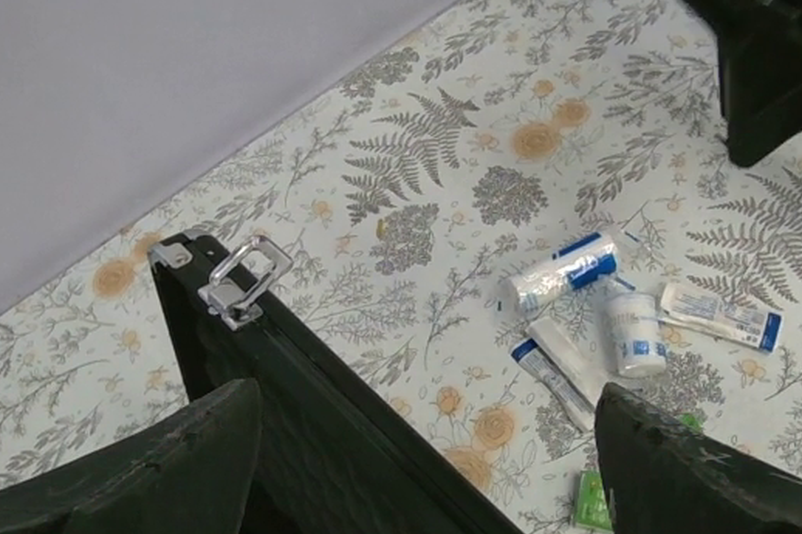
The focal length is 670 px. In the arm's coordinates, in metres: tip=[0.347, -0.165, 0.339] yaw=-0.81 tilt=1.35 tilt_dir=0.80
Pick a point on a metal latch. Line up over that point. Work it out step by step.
Metal latch: at (234, 305)
Spot straight below the gripper: (474, 492)
Error right in the image ≈ -0.096 m
Error up in the image ≈ 0.078 m
Image right, in the arm's axes = (cos(yaw), sin(yaw)) = (cos(-0.81), sin(-0.81)) = (0.689, -0.724)
Image up, in the arm's axes = (-sin(yaw), cos(yaw)) = (0.724, 0.689)
Move = error right · image right + error up · image up = -0.096 · (0.689, -0.724) + 0.078 · (0.724, 0.689) = (-0.010, 0.123) m
Target = tip + move = (0.347, -0.165) + (-0.010, 0.123) = (0.337, -0.042) m
Distance to move = √((-0.010)² + 0.123²) = 0.123 m
Lined up to begin with (within 0.02 m)? 0.123 ≥ 0.02, so no
